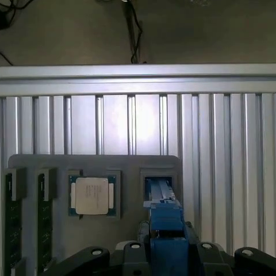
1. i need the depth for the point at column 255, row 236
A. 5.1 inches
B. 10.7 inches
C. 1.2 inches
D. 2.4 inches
B
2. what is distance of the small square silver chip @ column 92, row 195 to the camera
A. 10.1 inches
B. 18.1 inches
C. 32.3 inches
A
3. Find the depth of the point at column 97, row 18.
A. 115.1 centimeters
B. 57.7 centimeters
A
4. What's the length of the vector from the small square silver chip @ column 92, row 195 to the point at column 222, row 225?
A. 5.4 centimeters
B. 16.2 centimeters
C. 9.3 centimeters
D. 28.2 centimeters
B
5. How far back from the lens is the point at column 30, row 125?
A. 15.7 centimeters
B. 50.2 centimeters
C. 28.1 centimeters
C
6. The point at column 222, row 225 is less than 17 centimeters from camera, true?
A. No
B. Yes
A
